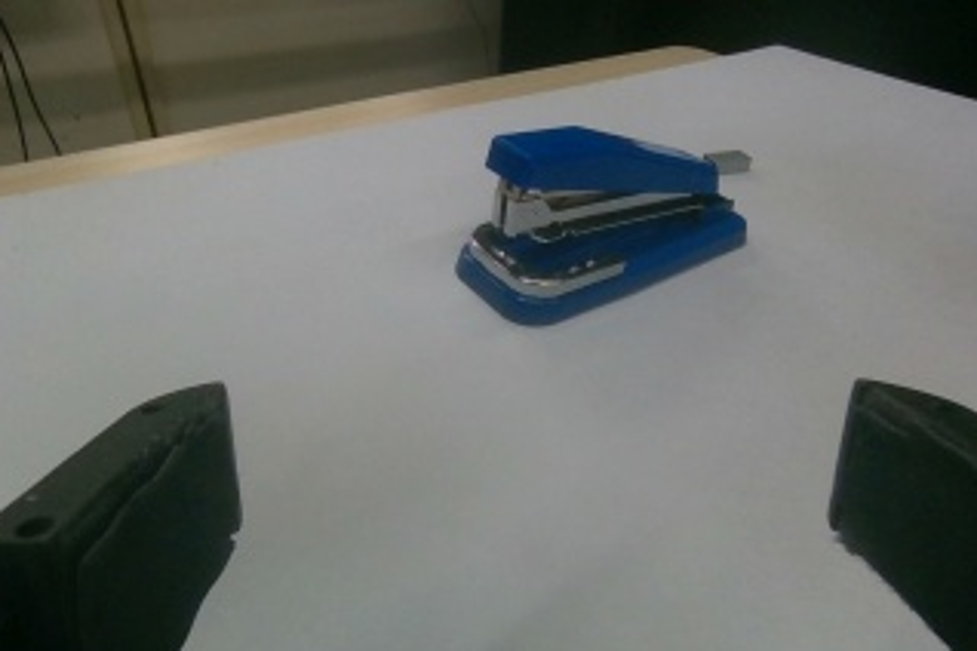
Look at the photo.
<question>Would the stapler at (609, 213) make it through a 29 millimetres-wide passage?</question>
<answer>Nope.</answer>
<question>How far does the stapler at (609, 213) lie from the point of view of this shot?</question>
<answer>272 millimetres.</answer>
